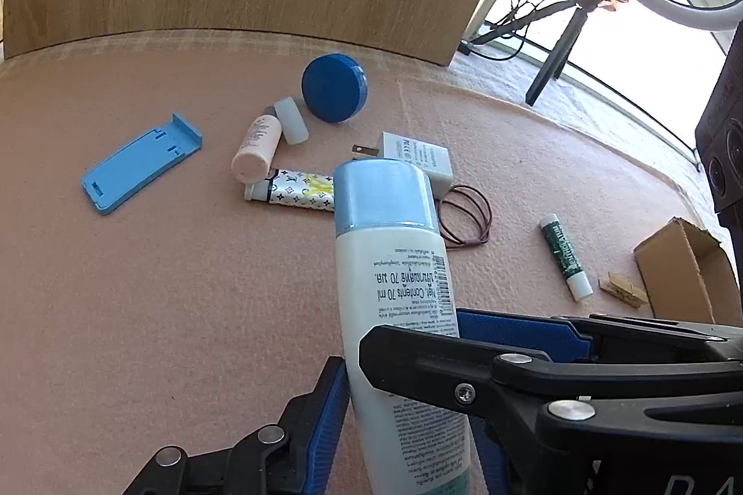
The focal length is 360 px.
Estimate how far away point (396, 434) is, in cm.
10.4
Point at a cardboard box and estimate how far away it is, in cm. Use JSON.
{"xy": [685, 267], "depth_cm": 25.3}
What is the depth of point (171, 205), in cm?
16.1
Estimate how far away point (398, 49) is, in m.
0.32
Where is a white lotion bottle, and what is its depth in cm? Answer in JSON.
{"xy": [393, 267], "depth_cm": 11.8}
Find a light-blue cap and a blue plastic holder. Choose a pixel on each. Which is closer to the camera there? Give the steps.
Light-blue cap: at (374, 191), depth ≈ 12.6 cm
Blue plastic holder: at (124, 173), depth ≈ 15.1 cm
Comparison: 12.6 < 15.1
Closer: light-blue cap
